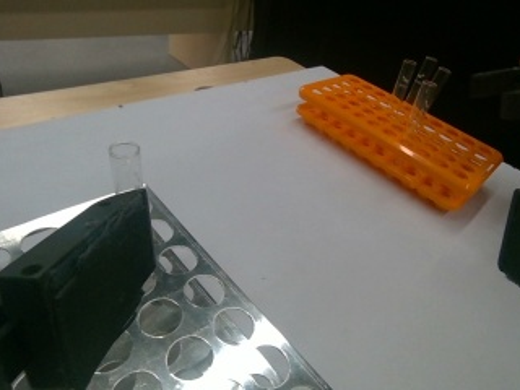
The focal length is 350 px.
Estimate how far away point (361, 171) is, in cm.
41.9
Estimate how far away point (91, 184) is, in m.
0.307
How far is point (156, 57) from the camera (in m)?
2.049
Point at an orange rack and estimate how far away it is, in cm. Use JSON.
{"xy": [441, 163], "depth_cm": 38.4}
